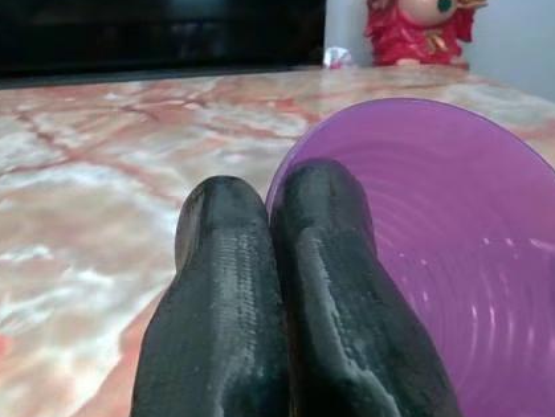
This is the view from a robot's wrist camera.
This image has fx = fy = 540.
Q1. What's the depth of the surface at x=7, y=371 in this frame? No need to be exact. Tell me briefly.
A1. I'd estimate 0.29 metres.

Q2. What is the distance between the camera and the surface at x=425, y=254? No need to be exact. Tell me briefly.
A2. Its depth is about 0.15 metres.

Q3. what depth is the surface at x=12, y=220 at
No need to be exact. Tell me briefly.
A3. Close to 0.44 metres.

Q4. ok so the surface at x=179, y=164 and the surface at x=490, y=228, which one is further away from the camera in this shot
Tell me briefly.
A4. Looks like the surface at x=179, y=164.

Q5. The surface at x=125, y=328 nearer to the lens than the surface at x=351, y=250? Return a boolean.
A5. false

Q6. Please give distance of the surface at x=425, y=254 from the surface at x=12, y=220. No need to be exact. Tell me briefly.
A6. approx 0.40 metres

